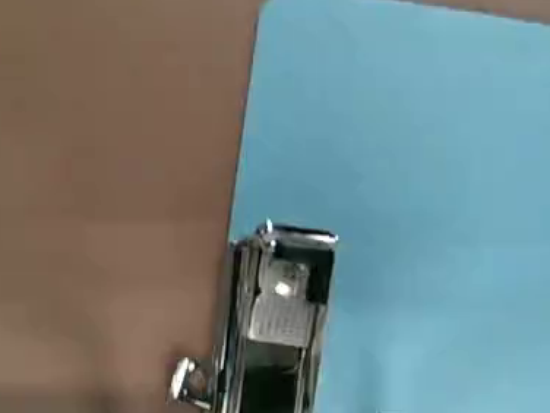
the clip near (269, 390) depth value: 15.4 cm
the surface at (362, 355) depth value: 15.8 cm
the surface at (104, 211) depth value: 15.3 cm
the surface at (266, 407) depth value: 15.5 cm
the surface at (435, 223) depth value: 15.5 cm
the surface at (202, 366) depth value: 15.8 cm
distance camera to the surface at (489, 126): 15.2 cm
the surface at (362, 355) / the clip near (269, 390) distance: 2.8 cm
